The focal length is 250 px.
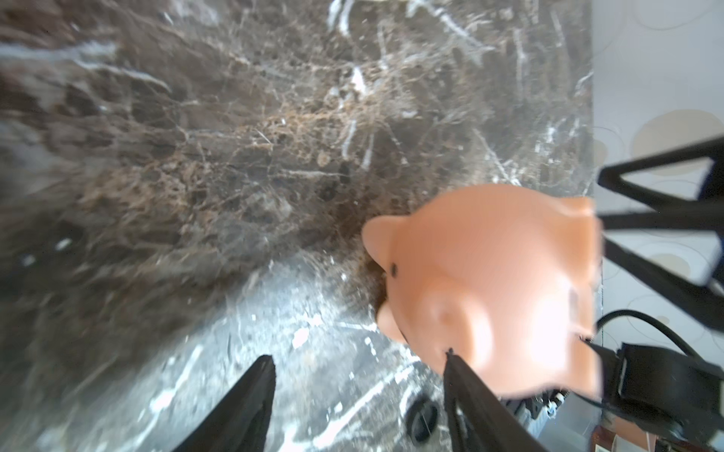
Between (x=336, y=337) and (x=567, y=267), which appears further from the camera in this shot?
(x=336, y=337)

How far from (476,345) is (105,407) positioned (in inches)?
5.91

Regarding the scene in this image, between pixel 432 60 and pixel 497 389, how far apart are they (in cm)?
20.9

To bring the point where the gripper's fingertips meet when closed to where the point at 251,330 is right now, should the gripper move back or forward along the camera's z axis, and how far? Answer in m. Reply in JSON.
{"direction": "forward", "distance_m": 0.034}

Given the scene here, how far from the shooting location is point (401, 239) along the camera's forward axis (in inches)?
5.29

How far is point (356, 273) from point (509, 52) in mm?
276

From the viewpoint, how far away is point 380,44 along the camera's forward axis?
6.55 inches

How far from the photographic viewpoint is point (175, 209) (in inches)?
4.23

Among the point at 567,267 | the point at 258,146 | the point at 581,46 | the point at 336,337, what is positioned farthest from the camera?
the point at 581,46

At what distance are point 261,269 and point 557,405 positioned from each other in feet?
1.77

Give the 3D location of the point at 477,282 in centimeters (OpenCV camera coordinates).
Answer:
(5.1, 2.3, 10.8)

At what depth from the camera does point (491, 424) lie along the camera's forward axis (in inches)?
2.48

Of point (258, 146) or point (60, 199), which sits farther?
point (258, 146)

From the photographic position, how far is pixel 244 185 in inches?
4.84

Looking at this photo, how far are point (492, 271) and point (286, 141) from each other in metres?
0.12

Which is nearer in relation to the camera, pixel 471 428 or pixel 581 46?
pixel 471 428

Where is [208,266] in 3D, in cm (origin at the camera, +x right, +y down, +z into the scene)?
(-6.9, 1.7, 11.6)

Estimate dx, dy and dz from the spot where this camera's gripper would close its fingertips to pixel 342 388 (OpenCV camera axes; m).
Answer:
(-0.010, 0.049, 0.070)

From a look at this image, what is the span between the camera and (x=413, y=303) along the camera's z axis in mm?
124

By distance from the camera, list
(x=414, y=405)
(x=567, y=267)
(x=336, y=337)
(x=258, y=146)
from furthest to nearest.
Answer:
(x=414, y=405) → (x=336, y=337) → (x=258, y=146) → (x=567, y=267)

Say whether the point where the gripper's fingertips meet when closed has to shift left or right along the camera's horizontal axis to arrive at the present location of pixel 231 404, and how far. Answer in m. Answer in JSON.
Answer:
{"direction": "left", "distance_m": 0.035}

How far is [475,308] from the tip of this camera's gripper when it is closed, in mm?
54

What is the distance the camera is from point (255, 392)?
77mm

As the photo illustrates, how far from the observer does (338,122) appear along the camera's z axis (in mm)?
151

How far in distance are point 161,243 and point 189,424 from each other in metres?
0.08

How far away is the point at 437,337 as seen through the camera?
0.393 ft

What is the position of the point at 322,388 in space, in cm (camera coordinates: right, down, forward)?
(-2.2, 9.3, 15.6)
